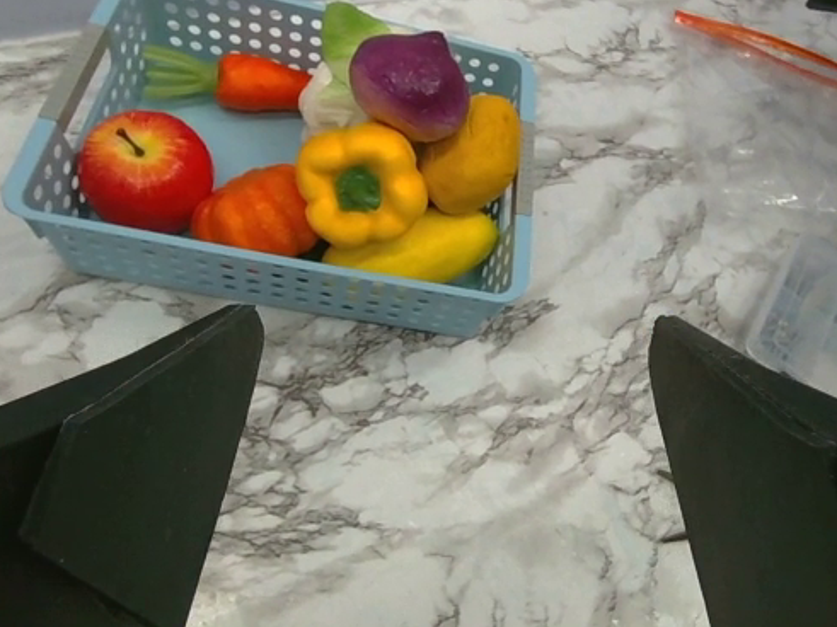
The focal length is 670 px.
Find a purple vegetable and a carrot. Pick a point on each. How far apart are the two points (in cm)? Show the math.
Purple vegetable: pixel (409, 84), depth ≈ 37.5 cm
Carrot: pixel (254, 84), depth ≈ 48.7 cm
Gap across the image ≈ 12.8 cm
Depth gap = 48.7 - 37.5 = 11.2 cm
Straight-line distance = sqrt(gap across the image^2 + depth gap^2) = sqrt(12.8^2 + 11.2^2) = 17.0 cm
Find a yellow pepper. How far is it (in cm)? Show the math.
Position in the image: (360, 181)
Opposite edges: (304, 198), (417, 170)
Apparent span = sqrt((417 - 304)^2 + (198 - 170)^2) = 116 px
Actual span ≈ 6.6 cm
Depth = focal length * actual span / apparent span = 670 * 6.6 / 116 = 38.1 cm
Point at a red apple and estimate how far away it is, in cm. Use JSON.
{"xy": [144, 164], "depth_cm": 39.8}
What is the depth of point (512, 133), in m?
0.437
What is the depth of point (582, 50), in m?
0.654
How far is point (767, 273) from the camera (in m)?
0.576
